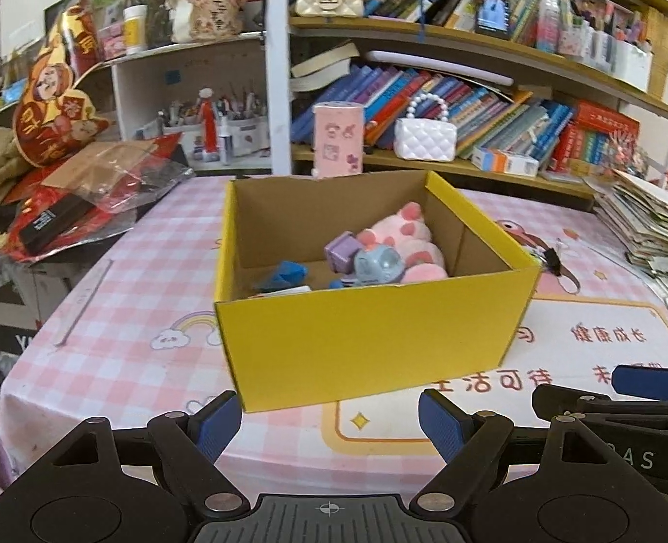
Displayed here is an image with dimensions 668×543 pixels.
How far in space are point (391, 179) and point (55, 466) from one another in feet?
1.36

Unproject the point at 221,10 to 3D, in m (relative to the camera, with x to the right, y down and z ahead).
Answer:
(-0.217, -0.523, 0.554)

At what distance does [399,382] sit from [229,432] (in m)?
0.20

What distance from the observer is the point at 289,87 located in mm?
654

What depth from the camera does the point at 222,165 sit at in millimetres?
801

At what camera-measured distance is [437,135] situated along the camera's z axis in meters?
0.69

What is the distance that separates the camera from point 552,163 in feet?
2.45

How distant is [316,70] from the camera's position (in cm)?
65.9

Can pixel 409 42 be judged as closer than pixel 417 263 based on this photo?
No

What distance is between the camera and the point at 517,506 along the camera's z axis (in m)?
0.05

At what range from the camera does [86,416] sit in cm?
25.3

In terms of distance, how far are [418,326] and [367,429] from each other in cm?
9.3

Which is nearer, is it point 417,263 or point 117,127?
point 417,263

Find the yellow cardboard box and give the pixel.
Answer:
[368,332]

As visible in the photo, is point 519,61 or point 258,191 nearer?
point 258,191

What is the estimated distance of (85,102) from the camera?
0.63 metres

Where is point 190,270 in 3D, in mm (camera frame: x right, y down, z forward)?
(-186, -4, 445)

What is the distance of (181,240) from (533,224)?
610mm
